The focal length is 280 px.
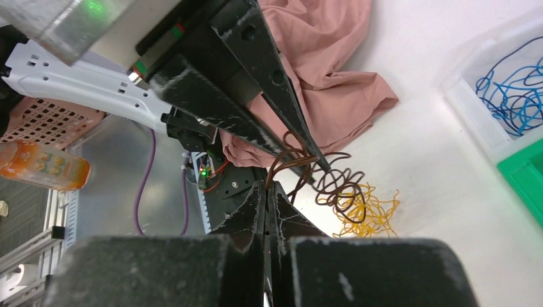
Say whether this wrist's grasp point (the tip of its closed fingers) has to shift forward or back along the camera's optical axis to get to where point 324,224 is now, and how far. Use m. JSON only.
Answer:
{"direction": "forward", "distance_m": 0.237}

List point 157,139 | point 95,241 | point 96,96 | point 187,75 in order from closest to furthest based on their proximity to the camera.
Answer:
point 95,241, point 187,75, point 96,96, point 157,139

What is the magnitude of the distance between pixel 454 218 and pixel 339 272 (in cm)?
36.4

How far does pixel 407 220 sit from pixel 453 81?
182mm

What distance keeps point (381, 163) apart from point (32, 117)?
76.1 centimetres

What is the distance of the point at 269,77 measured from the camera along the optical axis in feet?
0.48

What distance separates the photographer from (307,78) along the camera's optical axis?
17.64 inches

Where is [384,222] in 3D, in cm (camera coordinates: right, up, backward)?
(14.7, -8.7, -35.3)

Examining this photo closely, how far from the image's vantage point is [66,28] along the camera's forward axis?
7.6cm

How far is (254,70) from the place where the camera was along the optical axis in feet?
0.46

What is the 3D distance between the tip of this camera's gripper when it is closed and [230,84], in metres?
0.06

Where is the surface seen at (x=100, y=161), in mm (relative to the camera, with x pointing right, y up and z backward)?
(-414, -17, -672)

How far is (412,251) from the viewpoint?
1.29 inches

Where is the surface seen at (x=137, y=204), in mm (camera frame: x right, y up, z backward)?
(-269, -103, -561)

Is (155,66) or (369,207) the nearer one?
(155,66)

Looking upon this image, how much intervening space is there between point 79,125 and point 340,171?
68.4 cm

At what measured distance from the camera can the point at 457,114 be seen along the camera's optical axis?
1.190ft

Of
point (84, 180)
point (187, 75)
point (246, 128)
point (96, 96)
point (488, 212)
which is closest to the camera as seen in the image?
point (187, 75)

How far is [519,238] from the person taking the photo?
11.48 inches

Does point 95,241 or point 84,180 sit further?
point 84,180

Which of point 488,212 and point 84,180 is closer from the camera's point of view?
point 488,212

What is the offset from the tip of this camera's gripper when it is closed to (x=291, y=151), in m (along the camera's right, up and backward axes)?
(0.015, 0.019, -0.024)

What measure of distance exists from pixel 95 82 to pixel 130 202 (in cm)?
29.9

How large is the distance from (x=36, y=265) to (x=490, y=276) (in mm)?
850

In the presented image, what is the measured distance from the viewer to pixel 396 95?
1.306ft

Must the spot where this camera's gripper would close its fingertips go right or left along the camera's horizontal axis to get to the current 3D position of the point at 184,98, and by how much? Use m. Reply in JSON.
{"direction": "left", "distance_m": 0.039}

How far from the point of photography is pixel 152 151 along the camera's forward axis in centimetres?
60.3
